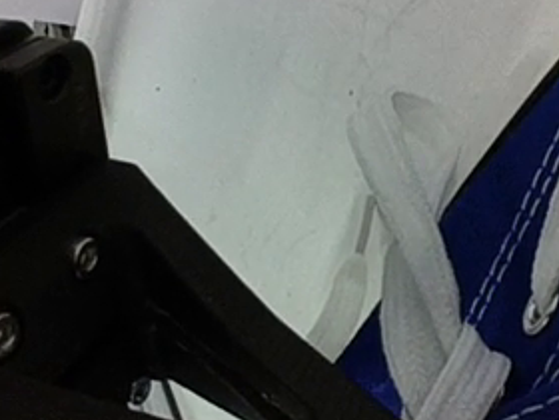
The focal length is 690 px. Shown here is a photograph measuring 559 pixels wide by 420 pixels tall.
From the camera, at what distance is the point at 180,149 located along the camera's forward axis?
33.7 cm

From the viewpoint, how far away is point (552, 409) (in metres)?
0.079

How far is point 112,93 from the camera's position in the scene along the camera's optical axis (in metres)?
0.460

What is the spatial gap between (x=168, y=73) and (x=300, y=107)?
0.143m

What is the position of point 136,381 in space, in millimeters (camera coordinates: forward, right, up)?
(135, -29, -34)

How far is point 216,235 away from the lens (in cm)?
29.5

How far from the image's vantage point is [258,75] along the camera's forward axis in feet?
0.869

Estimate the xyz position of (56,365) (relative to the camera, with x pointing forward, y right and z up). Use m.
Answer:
(0.110, -0.038, -0.026)

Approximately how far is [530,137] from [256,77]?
16.9cm

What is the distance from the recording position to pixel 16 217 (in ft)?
0.380

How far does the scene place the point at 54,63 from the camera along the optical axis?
0.117 m

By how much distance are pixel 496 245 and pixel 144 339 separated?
0.069m

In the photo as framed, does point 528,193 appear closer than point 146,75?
Yes

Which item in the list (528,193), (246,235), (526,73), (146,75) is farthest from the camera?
(146,75)

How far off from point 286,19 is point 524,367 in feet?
0.596

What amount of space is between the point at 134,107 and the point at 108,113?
2.50 inches

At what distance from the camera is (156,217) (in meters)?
0.124

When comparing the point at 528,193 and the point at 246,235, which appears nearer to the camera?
the point at 528,193

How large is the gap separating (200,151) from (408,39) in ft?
0.478

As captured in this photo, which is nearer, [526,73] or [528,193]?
[528,193]

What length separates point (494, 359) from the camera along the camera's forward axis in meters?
0.102

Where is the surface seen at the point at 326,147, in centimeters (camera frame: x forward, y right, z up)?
(22.2, 1.5, 2.0)

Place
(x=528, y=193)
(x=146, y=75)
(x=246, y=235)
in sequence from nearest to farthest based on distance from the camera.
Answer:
1. (x=528, y=193)
2. (x=246, y=235)
3. (x=146, y=75)
